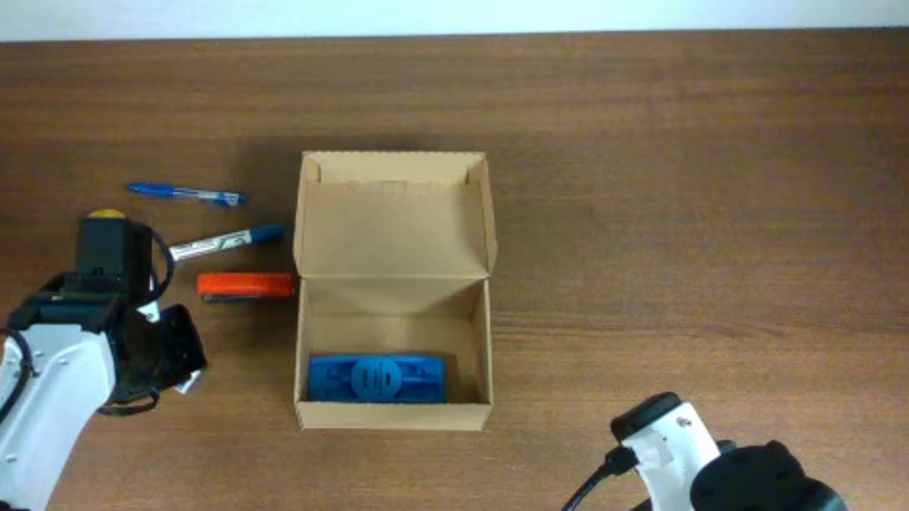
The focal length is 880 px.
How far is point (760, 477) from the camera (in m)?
0.44
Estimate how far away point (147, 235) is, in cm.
72.5
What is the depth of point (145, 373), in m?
0.74
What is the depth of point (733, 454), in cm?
46.8
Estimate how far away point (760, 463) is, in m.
0.45
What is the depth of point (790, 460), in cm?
44.3
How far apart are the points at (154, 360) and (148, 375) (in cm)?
1.7
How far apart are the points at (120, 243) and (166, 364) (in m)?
0.14
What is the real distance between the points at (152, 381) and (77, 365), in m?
0.21
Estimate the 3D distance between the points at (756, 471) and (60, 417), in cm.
39.8
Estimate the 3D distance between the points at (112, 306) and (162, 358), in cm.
15.2
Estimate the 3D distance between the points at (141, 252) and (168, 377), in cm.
13.1
